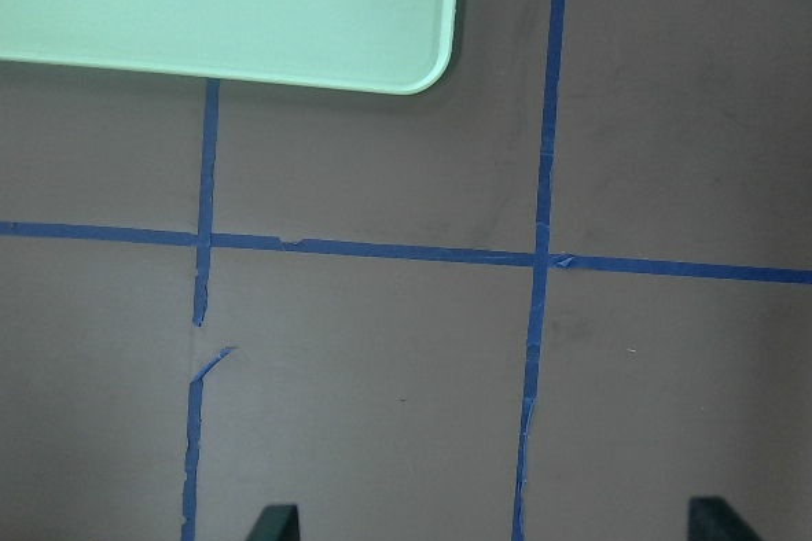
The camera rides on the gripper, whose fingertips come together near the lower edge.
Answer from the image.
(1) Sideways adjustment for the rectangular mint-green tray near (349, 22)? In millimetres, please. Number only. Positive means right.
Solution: -81
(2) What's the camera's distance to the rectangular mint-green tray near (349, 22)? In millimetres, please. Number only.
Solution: 451
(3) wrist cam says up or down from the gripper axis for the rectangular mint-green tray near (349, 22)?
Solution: up
